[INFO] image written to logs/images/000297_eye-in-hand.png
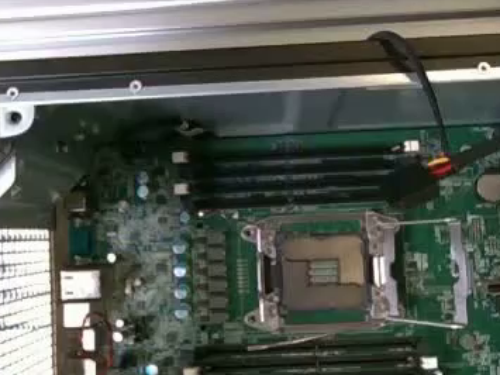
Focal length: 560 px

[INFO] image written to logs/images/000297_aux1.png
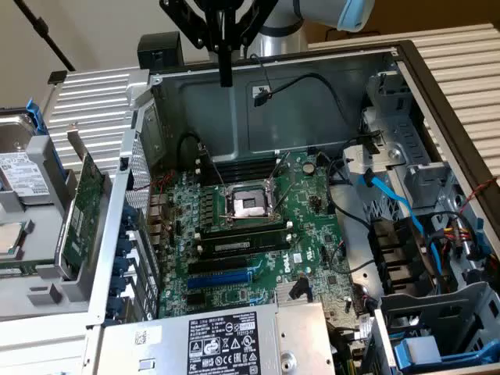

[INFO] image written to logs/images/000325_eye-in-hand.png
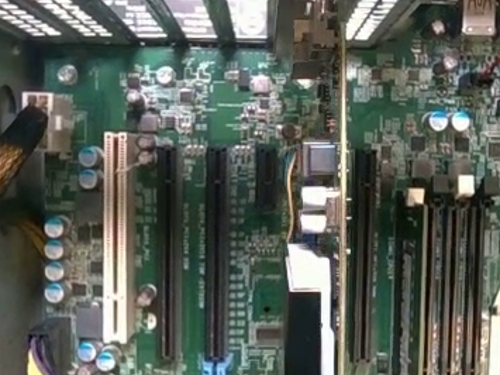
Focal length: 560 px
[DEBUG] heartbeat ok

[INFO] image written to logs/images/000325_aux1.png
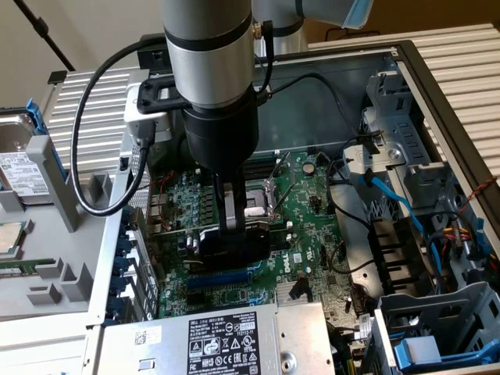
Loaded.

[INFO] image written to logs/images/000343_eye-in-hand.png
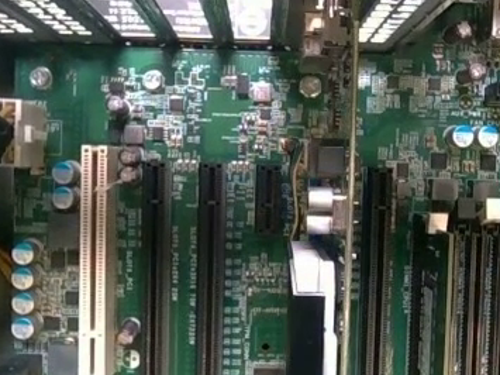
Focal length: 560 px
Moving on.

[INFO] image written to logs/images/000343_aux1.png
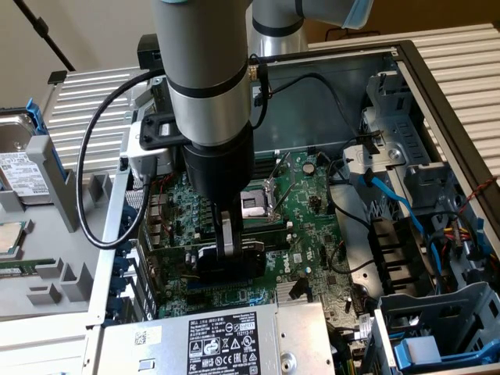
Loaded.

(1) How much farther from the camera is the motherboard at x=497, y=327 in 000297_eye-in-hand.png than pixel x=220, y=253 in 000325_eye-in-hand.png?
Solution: 118 millimetres
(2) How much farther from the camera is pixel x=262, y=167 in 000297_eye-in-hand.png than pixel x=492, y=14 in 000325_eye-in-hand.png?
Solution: 149 millimetres
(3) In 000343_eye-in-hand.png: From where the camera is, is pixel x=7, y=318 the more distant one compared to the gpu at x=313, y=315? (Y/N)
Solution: Y
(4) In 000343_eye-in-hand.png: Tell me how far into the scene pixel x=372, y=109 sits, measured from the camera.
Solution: 207 millimetres
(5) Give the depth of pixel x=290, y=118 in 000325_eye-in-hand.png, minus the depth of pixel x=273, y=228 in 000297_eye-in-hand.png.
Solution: -126 millimetres
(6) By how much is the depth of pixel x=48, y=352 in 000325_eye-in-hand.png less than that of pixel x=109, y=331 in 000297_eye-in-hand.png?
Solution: 147 millimetres
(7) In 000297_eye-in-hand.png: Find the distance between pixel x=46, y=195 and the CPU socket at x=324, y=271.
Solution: 175 millimetres
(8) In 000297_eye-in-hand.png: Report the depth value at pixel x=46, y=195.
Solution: 298 millimetres
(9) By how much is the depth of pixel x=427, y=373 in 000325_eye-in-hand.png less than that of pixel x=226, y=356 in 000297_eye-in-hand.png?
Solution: 122 millimetres
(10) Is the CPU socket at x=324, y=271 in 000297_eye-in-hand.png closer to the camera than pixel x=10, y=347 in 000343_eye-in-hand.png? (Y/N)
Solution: N
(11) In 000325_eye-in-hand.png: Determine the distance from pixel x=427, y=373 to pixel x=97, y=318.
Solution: 143 millimetres
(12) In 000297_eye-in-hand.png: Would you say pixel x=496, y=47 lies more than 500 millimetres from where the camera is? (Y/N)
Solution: N
